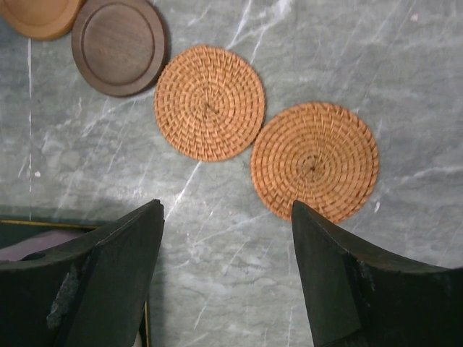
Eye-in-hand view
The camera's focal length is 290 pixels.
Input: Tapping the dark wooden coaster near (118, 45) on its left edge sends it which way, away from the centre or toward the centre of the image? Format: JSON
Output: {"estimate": "toward the centre"}
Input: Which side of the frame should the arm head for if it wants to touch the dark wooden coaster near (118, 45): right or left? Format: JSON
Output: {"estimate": "left"}
